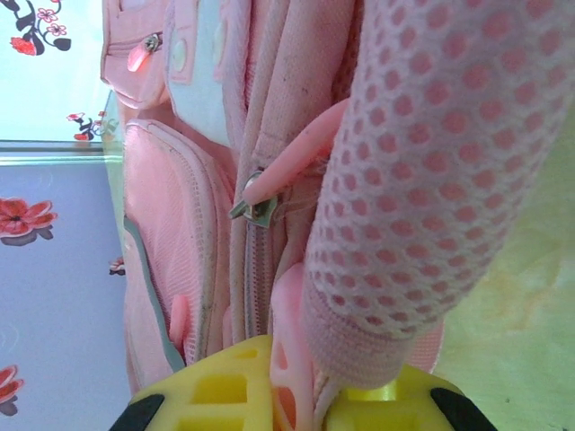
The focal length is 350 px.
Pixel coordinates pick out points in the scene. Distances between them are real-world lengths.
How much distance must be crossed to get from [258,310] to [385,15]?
77 millimetres

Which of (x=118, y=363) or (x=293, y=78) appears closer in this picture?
(x=293, y=78)

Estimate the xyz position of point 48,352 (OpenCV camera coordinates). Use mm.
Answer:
(-400, 225, 571)

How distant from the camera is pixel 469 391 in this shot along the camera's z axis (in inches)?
5.35

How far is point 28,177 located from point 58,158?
6.0 centimetres

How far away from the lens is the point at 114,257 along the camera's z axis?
0.67 meters

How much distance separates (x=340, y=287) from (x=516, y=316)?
0.318 ft

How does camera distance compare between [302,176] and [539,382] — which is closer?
[302,176]

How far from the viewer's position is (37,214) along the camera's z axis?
616 millimetres

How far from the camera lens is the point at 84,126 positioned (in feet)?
2.02

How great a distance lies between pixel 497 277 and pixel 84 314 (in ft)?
2.21

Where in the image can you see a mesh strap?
(431,180)

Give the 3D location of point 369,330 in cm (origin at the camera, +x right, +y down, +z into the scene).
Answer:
(1.3, 1.9, 5.6)

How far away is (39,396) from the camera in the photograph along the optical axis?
55.0 centimetres

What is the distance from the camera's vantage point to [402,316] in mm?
55

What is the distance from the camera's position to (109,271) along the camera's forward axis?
65.5 centimetres

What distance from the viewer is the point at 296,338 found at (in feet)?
0.21

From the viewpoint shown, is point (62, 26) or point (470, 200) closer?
point (470, 200)
